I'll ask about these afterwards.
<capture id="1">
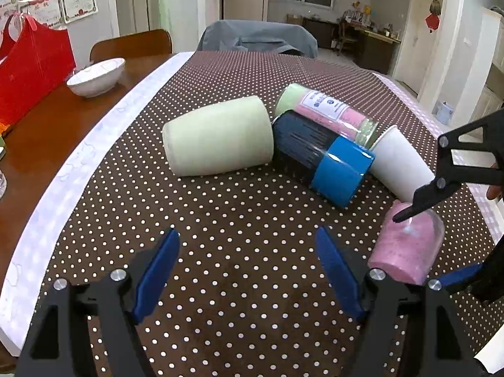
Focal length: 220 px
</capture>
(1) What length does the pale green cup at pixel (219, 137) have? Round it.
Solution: 10cm
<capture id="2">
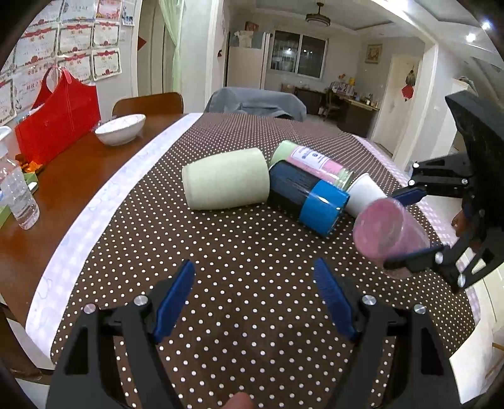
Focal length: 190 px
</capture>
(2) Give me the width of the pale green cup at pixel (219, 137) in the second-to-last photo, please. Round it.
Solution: 7cm
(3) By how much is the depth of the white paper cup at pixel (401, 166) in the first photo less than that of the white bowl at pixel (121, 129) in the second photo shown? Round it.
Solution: 19cm
